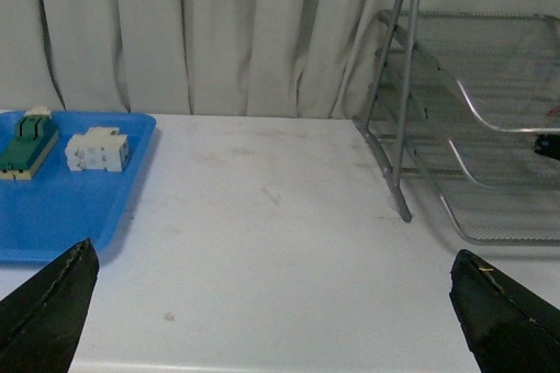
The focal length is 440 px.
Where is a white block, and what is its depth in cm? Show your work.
Pixel: (98, 150)
Edges: (66, 148), (127, 149)
Span in the image = sqrt((127 - 66)^2 + (149 - 148)^2) = 61 px
True span ≈ 8.3 cm
Distance from the camera = focal length * true span / span in the image = 440 * 8.3 / 61 = 59.9 cm
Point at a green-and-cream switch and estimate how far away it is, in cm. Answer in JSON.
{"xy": [25, 146], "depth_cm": 60.9}
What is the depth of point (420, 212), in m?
0.55
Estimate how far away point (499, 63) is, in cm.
67.6
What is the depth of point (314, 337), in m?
0.39
